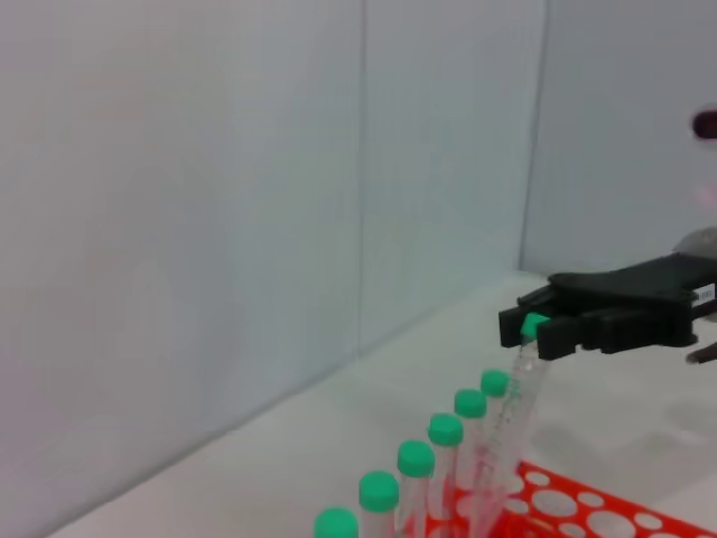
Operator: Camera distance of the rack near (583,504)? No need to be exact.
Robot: 0.45 m
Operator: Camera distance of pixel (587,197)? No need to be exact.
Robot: 0.90 m
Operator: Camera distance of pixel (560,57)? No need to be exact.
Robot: 0.87 m
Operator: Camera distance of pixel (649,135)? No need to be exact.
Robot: 0.83 m
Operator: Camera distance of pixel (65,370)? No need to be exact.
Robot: 0.46 m
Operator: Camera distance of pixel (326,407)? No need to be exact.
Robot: 0.64 m
